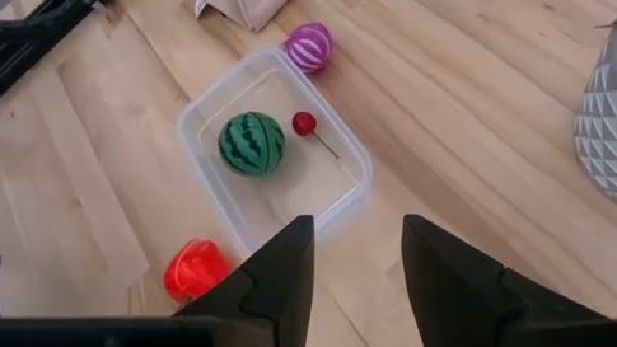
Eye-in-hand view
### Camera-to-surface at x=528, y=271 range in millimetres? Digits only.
307

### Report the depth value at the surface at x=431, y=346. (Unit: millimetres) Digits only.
86

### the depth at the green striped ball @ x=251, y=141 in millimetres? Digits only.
369

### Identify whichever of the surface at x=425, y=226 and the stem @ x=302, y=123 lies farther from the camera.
stem @ x=302, y=123

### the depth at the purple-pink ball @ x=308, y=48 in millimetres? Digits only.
402

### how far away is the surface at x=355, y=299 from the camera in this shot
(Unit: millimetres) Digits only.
349

